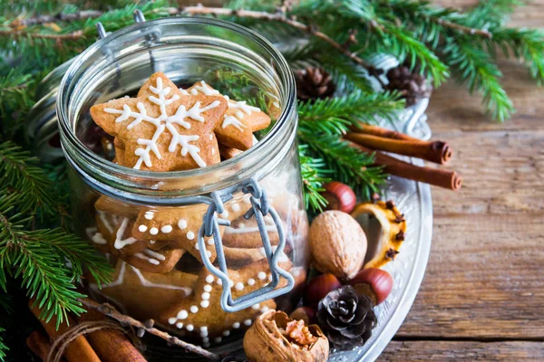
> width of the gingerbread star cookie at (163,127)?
About 63 mm.
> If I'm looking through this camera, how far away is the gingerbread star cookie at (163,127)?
About 526 mm.
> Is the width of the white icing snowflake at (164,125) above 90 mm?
No.
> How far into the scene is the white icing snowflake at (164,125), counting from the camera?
About 527 mm.
